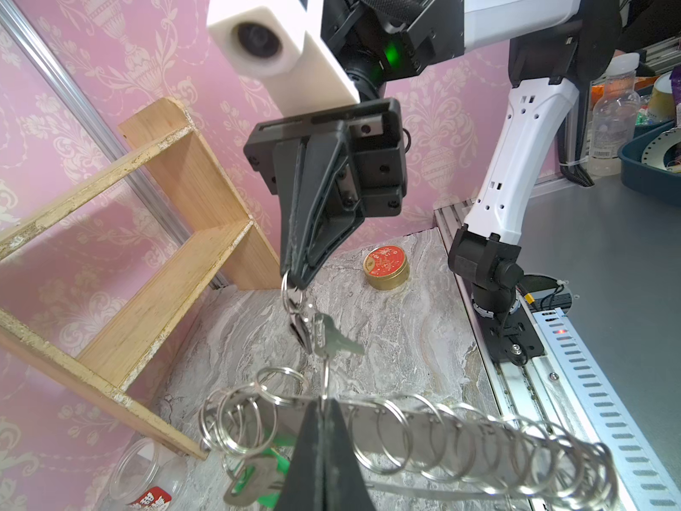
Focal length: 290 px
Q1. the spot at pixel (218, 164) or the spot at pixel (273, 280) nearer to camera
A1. the spot at pixel (218, 164)

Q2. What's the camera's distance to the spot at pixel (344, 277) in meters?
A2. 0.717 m

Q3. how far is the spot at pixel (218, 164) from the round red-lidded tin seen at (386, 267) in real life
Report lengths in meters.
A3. 0.408 m

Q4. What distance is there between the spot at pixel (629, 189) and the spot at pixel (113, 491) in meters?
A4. 1.025 m

